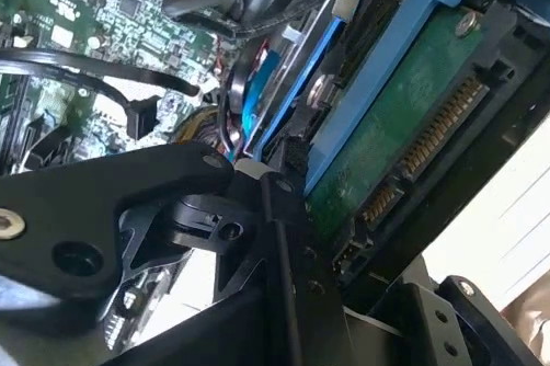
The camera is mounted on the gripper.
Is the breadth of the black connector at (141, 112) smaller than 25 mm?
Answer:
yes
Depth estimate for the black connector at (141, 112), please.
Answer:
approx. 0.17 m
